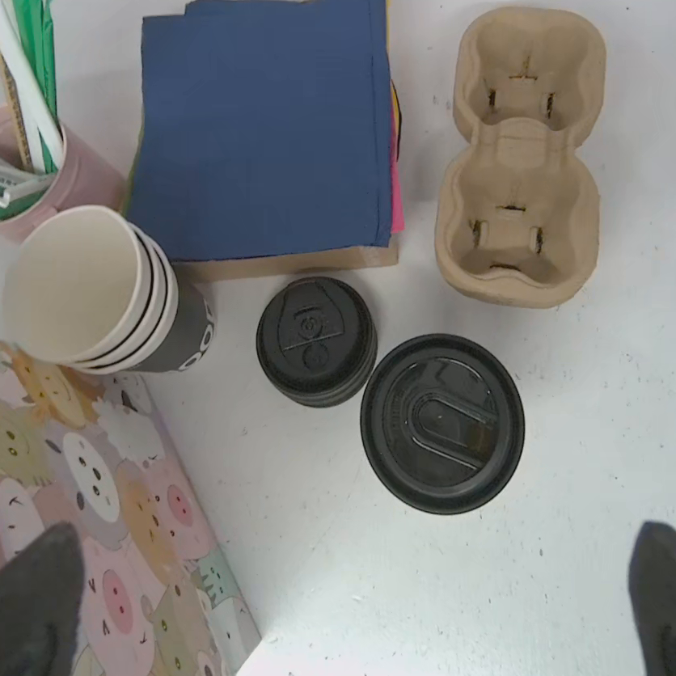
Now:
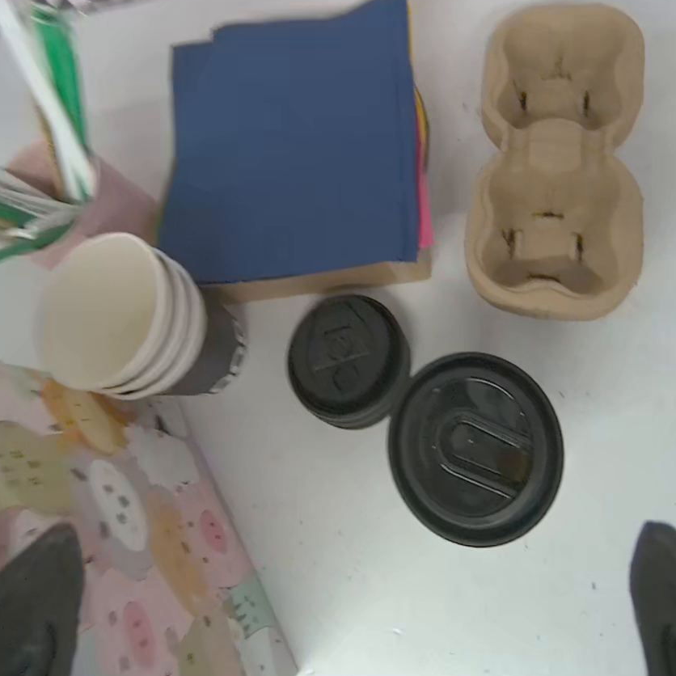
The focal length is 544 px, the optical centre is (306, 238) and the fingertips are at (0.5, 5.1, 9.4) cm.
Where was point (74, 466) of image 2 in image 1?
[49, 439]
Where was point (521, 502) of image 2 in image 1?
[486, 473]
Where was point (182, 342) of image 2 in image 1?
[156, 318]
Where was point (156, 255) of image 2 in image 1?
[133, 230]
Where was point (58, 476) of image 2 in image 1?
[34, 447]
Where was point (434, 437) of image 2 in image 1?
[406, 412]
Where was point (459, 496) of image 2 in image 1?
[428, 468]
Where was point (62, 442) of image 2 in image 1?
[35, 414]
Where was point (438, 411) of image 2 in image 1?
[410, 388]
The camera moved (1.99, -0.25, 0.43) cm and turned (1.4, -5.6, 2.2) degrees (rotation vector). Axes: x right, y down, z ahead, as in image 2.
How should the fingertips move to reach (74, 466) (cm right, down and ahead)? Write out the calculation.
Match in image 1: (49, 439)
Lens distortion: small
With the camera's turn undone = (49, 439) rotated by (-1.4, 5.6, -2.2) degrees = (117, 454)
Shift in x = 117 - 74 = 43 px
Pixels from centre = 117 - 306 = -189 px
Depth = (focal length × move right - pixels from centre × move ahead) / shift = (544 × 1.99 - (-189) × 0.43) / 43 = (1082.56 - (-81.27)) / 43 = 1163.83 / 43 = 27.1 cm
Right of the camera ≈ -11.6 cm
Down from the camera ≈ 10.6 cm
From the fingertips = (right, down, depth) - fingertips = (-11.6, 10.6, 27.1) - (0.5, 5.1, 9.4) = (-12.1, 5.5, 17.7) cm
Between the fingers? no
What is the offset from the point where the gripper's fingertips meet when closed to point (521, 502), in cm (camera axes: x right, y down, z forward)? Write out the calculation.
Match in image 1: (486, 473)
Lens distortion: small
With the camera's turn undone = (486, 473) rotated by (-1.4, 5.6, -2.2) degrees = (559, 490)
Shift in x = 559 - 521 = 38 px
Pixels from centre = 559 - 306 = 253 px
Depth = (focal length × move right - pixels from centre × move ahead) / shift = (544 × 1.99 - 253 × 0.43) / 38 = (1082.56 - 108.79) / 38 = 973.77 / 38 = 25.6 cm
Right of the camera ≈ 10.1 cm
Down from the camera ≈ 11.6 cm
From the fingertips = (right, down, depth) - fingertips = (10.1, 11.6, 25.6) - (0.5, 5.1, 9.4) = (9.6, 6.5, 16.2) cm
Between the fingers? no
